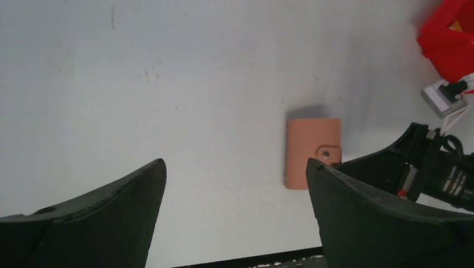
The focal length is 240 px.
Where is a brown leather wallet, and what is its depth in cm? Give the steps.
Location: (313, 133)
Edge pixels: (286, 153), (341, 153)
Size in pixels = 341 - 286 = 55 px
Actual size ≈ 7.8 cm
Depth = focal length · actual size / size in pixels = 240 · 7.8 / 55 = 34.0 cm
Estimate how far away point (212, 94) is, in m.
0.321
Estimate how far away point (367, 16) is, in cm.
39.5
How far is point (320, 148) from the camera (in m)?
0.345
